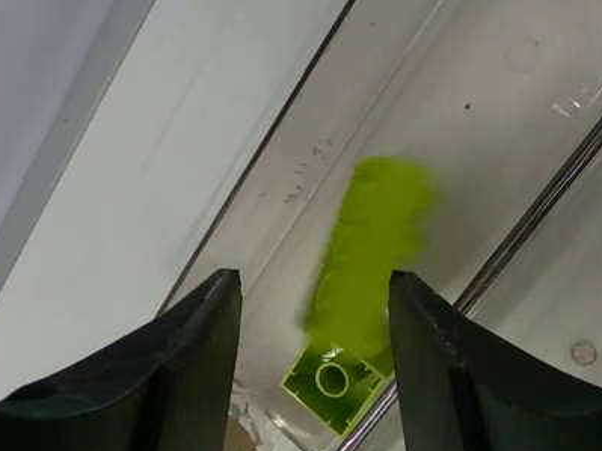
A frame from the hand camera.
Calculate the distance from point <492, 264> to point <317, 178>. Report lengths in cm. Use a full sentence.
The actual distance between point <492, 264> and point <317, 178> is close to 10.2 centimetres.
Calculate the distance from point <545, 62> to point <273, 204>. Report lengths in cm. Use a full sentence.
The actual distance between point <545, 62> and point <273, 204> is close to 12.1 centimetres.
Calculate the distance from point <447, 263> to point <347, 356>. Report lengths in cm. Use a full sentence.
The actual distance between point <447, 263> and point <347, 356> is close to 5.1 centimetres.
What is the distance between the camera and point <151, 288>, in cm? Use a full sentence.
Relative to the camera, point <151, 288> sits at a depth of 29.0 centimetres.
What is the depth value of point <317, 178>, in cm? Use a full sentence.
Point <317, 178> has a depth from the camera of 24.6 centimetres.
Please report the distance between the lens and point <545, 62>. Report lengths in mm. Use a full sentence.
From the viewpoint of this photo, point <545, 62> is 203 millimetres away.
